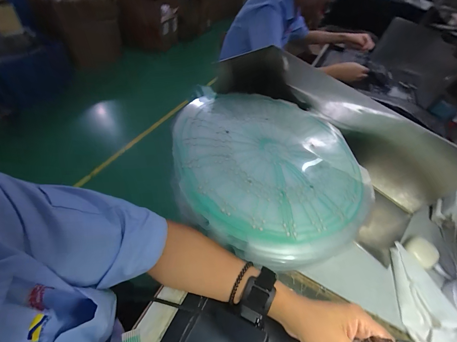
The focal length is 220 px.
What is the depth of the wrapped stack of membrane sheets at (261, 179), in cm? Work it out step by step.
Endpoints: (173, 178), (371, 179)
Actual size: about 37.2 cm
Size in pixels = sqrt((371 - 173)^2 + (179 - 178)^2) = 198 px
Depth = focal length * actual size / size in pixels = 220 * 37.2 / 198 = 41.3 cm
